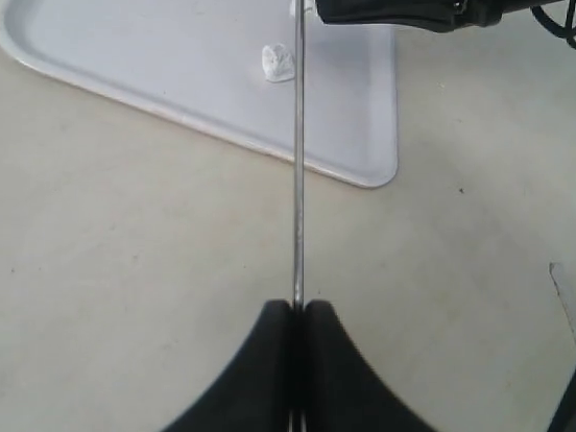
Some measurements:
The spot at (x=385, y=342) is at a depth of 0.31 m.
The distance from the camera to the spot at (x=212, y=291) is 0.27 m.
From the look of it, the spot at (x=178, y=222) is 0.28 m from the camera.
From the viewpoint of this photo, the spot at (x=57, y=141) is 0.26 m away.
